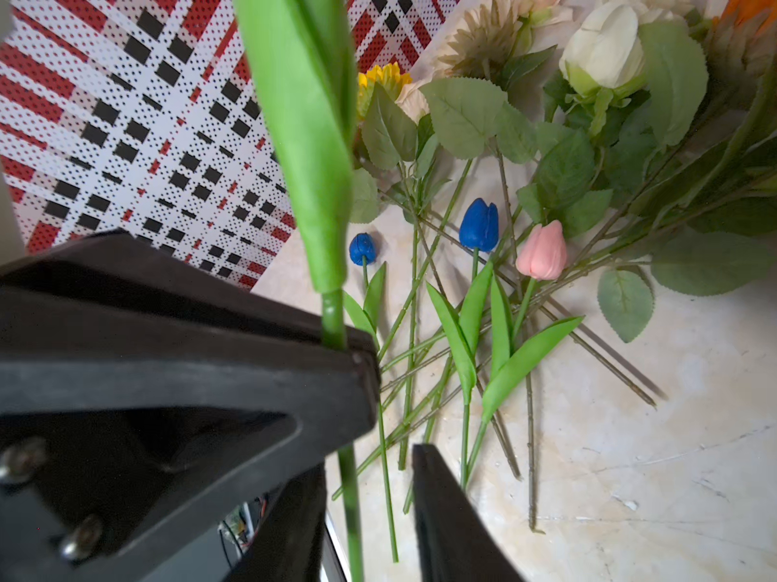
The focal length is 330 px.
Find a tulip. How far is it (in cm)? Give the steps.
Pixel: (481, 219)
Opposite edges: (474, 249), (488, 204)
Size in pixels = √((488 − 474)² + (249 − 204)²) = 47 px
Real size ≈ 4.1 cm
Distance from the camera = focal length × real size / size in pixels = 330 × 4.1 / 47 = 28.8 cm
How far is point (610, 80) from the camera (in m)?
0.258
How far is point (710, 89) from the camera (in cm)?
22.6
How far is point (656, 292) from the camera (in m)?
0.245
